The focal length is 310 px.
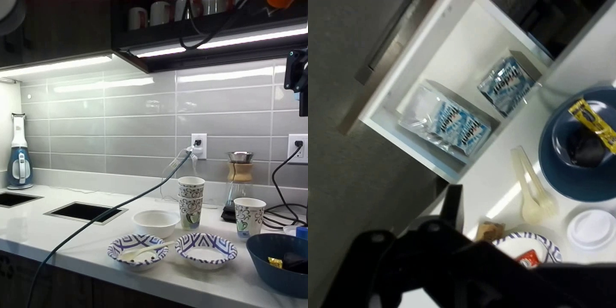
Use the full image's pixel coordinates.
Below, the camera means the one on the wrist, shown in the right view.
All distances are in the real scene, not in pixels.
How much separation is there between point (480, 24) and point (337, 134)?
102.6cm

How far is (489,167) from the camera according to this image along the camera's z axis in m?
0.529

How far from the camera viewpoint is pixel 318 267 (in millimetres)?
1693

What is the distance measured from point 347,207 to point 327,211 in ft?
0.327

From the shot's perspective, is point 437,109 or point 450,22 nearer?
point 450,22

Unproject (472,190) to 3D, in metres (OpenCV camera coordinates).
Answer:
(0.019, 0.064, 0.549)

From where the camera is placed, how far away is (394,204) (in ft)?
4.969

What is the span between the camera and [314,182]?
1.503m

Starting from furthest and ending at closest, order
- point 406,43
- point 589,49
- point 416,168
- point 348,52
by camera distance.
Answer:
1. point 416,168
2. point 348,52
3. point 406,43
4. point 589,49

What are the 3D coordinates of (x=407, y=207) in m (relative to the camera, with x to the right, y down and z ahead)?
(-0.253, 0.255, 1.513)

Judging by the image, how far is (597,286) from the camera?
85 millimetres

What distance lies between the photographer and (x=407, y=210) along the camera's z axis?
4.980ft

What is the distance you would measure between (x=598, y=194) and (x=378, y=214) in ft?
4.092

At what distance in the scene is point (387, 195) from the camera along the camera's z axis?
4.918ft

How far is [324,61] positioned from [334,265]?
101.6 centimetres

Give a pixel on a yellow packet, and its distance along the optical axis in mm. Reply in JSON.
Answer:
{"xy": [597, 126], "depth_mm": 474}

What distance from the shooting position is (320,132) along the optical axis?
1.406 metres

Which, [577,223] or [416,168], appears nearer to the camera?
[577,223]
